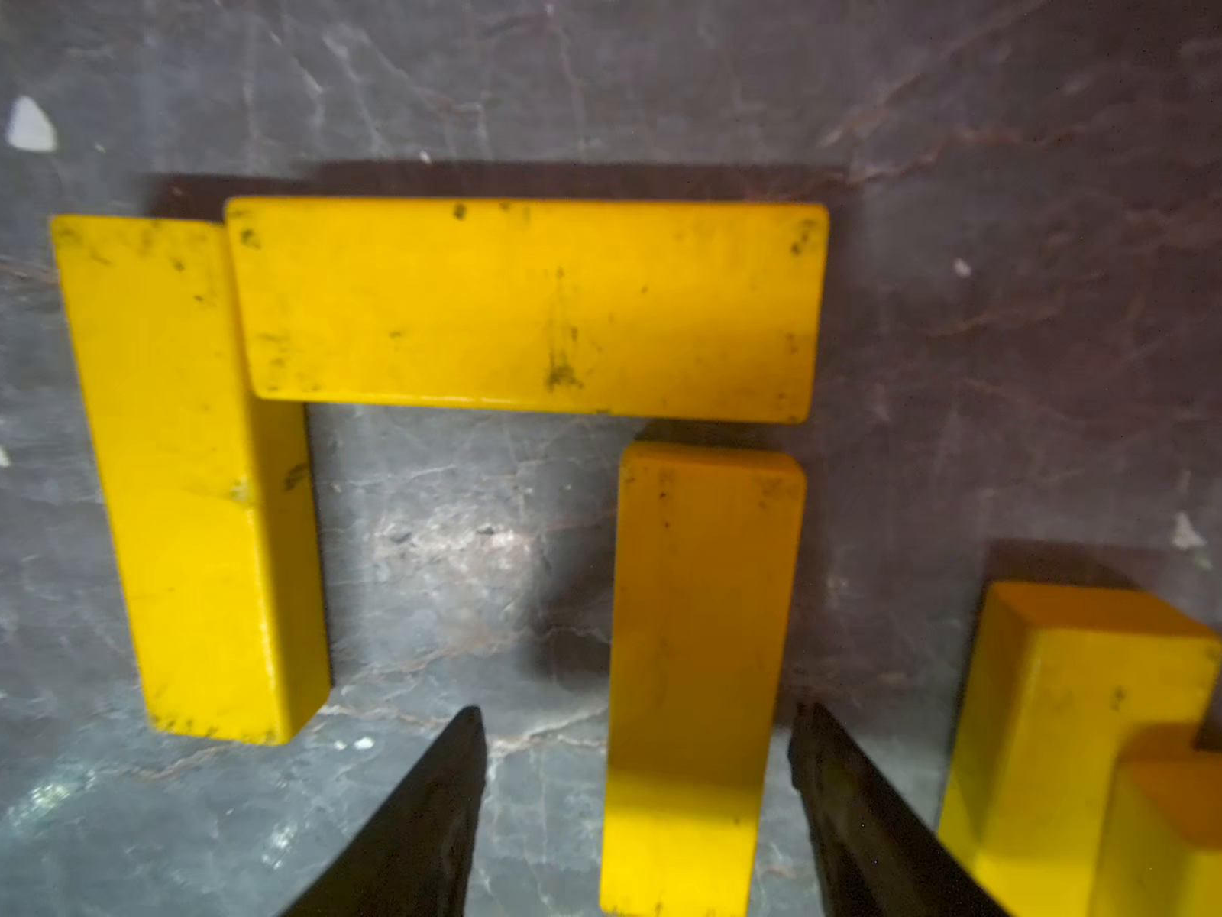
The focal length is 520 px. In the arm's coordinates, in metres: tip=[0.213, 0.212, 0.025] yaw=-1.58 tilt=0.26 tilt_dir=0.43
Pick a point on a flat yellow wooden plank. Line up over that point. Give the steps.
Flat yellow wooden plank: at (697, 604)
Where the gripper would land: (639, 742)
Gap right in the image ≈ 0.010 m
Gap up in the image ≈ 0.026 m
Image right, in the arm's axes = (cos(yaw), sin(yaw)) = (cos(-1.58), sin(-1.58)) = (-0.009, -1.000)
Image up, in the arm's axes = (-sin(yaw), cos(yaw)) = (1.000, -0.009)
Move = gap right · image right + gap up · image up = 0.010 · (-0.009, -1.000) + 0.026 · (1.000, -0.009) = (0.026, -0.010) m
Target = tip + move = (0.213, 0.212) + (0.026, -0.010) = (0.239, 0.202) m
Length of the move = √(0.026² + (-0.010)²) = 0.028 m
Lined up to begin with (within 0.02 m)? 0.028 ≥ 0.02, so no
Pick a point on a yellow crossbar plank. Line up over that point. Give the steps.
Yellow crossbar plank: at (529, 308)
Where the gripper would land: (639, 742)
Gap right in the image ≈ -0.018 m
Gap up in the image ≈ 0.072 m
Image right, in the arm's axes = (cos(yaw), sin(yaw)) = (cos(-1.58), sin(-1.58)) = (-0.009, -1.000)
Image up, in the arm's axes = (-sin(yaw), cos(yaw)) = (1.000, -0.009)
Move = gap right · image right + gap up · image up = -0.018 · (-0.009, -1.000) + 0.072 · (1.000, -0.009) = (0.072, 0.017) m
Target = tip + move = (0.213, 0.212) + (0.072, 0.017) = (0.285, 0.229) m
Length of the move = √(0.072² + 0.017²) = 0.074 m
Lined up to begin with (within 0.02 m)? 0.074 ≥ 0.02, so no
